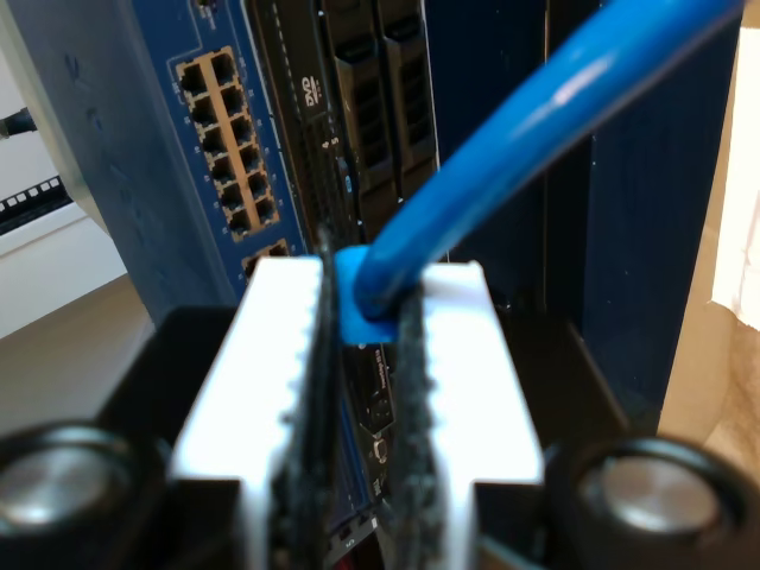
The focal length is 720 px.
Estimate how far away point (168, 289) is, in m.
0.47
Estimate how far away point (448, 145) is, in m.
0.43
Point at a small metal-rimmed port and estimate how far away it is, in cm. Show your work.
Location: (222, 64)
Edge pixels: (219, 55), (228, 82)
Apparent size = √((228 − 219)² + (82 − 55)²) = 28 px
Real size ≈ 1.2 cm
Depth = focal length × real size / apparent size = 720 × 1.2 / 28 = 30.9 cm
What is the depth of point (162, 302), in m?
0.50
